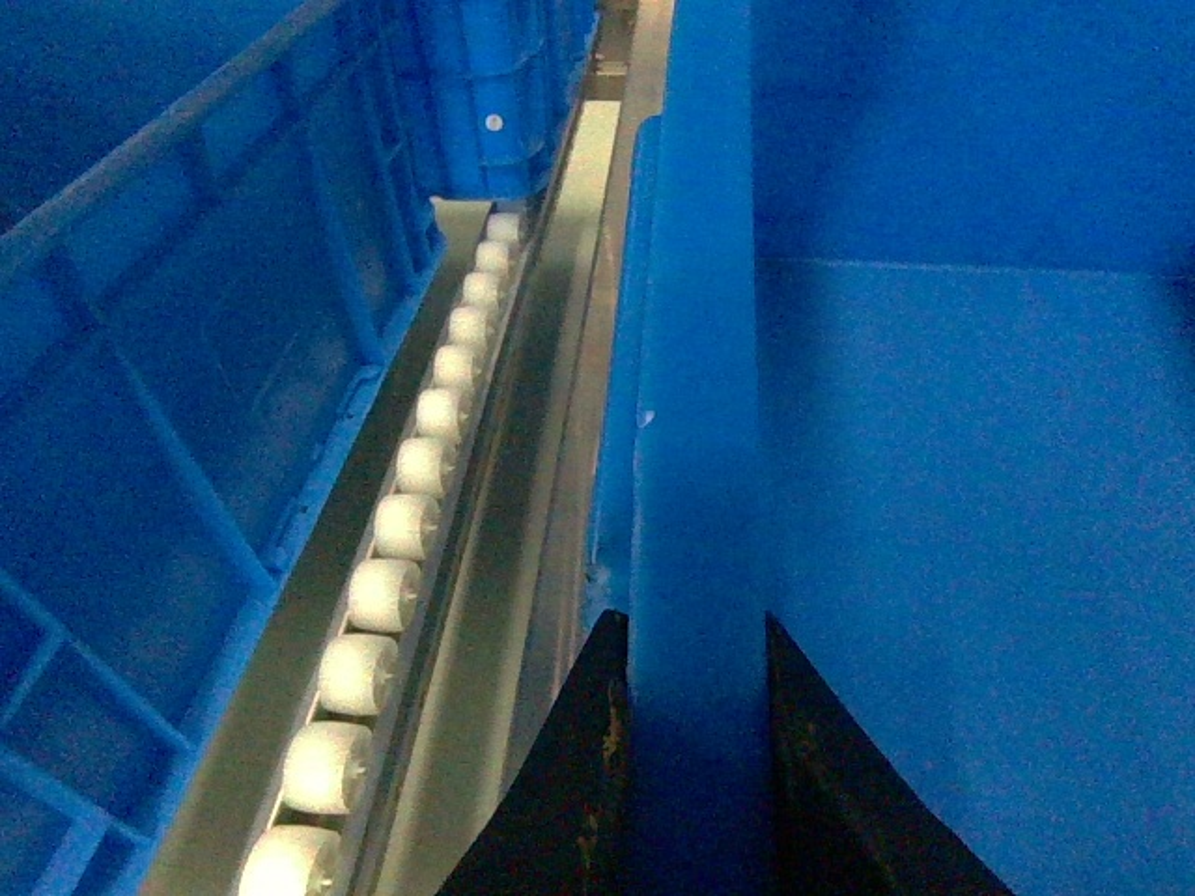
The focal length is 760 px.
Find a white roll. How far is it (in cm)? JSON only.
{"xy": [359, 663], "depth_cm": 29.3}
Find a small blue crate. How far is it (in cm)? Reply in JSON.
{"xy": [210, 299], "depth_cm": 25.6}
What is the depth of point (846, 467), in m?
0.270
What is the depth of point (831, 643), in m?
0.240
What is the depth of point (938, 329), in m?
0.297
